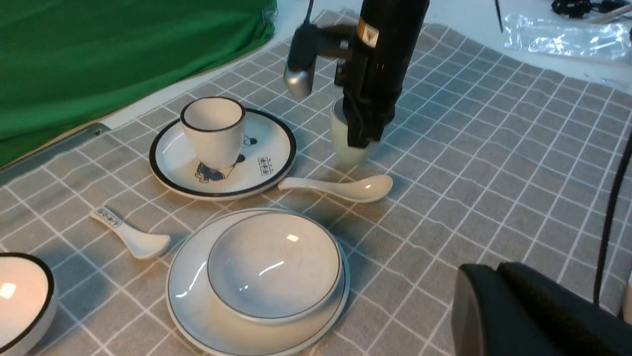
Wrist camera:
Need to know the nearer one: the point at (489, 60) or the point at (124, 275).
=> The point at (124, 275)
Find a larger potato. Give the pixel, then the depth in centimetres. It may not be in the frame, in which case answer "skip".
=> skip
